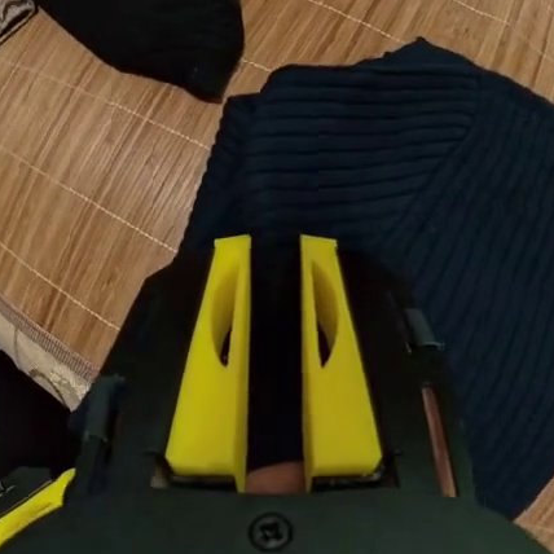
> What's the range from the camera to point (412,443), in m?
around 0.064 metres
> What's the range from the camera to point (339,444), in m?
around 0.065 metres
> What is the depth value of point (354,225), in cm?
around 19.2 centimetres
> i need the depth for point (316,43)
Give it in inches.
around 9.3 inches
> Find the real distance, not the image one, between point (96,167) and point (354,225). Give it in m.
around 0.198 metres
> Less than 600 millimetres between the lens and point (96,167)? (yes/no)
yes
